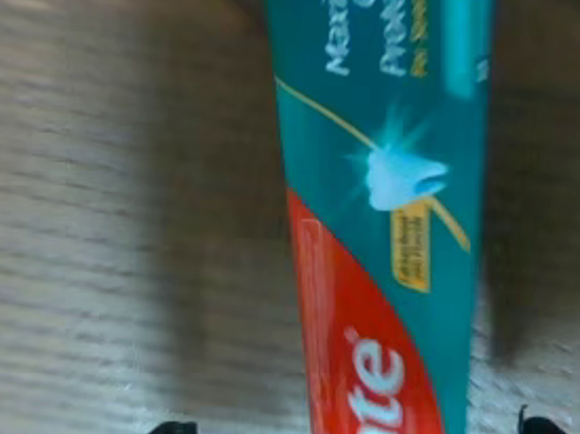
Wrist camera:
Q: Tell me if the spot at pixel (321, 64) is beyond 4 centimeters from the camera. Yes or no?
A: Yes.
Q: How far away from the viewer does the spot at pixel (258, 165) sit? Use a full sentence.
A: The z-distance from the camera to the spot at pixel (258, 165) is 10.3 centimeters.
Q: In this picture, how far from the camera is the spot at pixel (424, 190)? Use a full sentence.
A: The distance from the camera to the spot at pixel (424, 190) is 8.4 centimeters.
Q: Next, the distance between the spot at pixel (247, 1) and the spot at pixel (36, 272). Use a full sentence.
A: The spot at pixel (36, 272) lies at a distance from the spot at pixel (247, 1) of about 5.4 centimeters.
